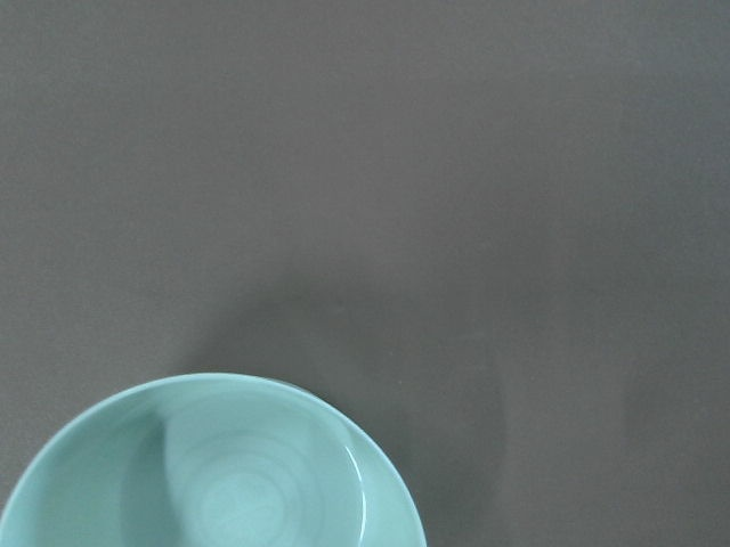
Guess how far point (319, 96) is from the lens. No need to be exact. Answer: 19 cm or so.
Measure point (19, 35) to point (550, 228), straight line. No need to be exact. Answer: It comes to 20 cm.
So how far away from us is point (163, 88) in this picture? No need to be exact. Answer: Point (163, 88) sits about 18 cm away.
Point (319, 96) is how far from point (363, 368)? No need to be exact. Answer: Roughly 10 cm.
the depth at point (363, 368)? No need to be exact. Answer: 19 cm.
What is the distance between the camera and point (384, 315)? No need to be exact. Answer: It's about 19 cm away.
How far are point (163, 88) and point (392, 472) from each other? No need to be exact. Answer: Estimated: 15 cm.
